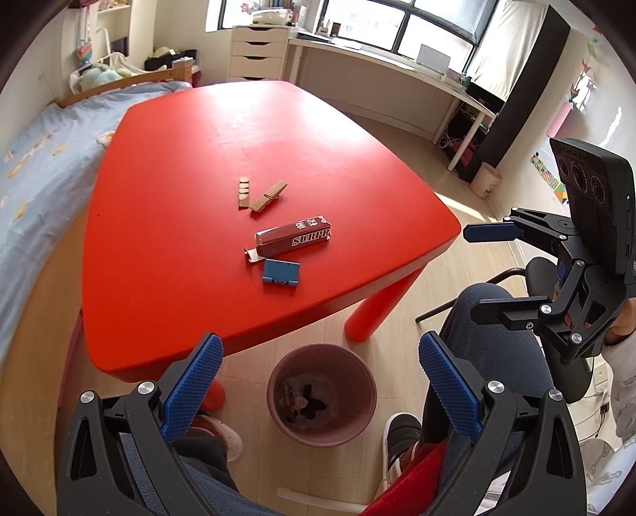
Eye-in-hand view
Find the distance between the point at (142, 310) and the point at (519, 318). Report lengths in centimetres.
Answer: About 28.3 centimetres.
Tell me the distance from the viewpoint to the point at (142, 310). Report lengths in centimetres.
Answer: About 17.5 centimetres.
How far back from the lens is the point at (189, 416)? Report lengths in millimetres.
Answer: About 70 millimetres.
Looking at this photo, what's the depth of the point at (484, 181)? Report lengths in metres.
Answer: About 1.385 metres.
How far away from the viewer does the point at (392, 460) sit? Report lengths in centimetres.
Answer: About 42.5 centimetres.
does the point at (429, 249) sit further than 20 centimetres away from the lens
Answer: Yes.
